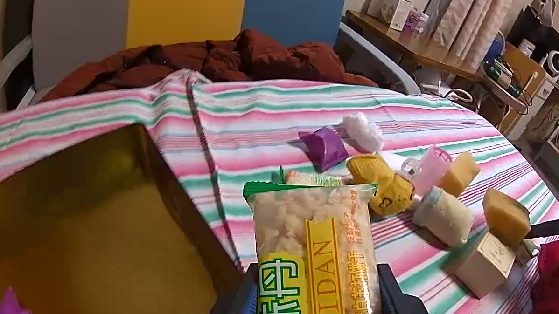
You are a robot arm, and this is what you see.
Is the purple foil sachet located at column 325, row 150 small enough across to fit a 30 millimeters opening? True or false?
False.
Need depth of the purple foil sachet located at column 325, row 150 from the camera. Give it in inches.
Maybe 14.0 inches.
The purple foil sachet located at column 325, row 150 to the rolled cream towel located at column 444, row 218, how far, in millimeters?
166 millimeters
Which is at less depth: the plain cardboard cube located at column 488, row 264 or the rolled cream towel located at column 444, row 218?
The closer one is the plain cardboard cube.
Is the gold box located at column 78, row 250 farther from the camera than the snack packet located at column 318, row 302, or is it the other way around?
The gold box sits farther back.
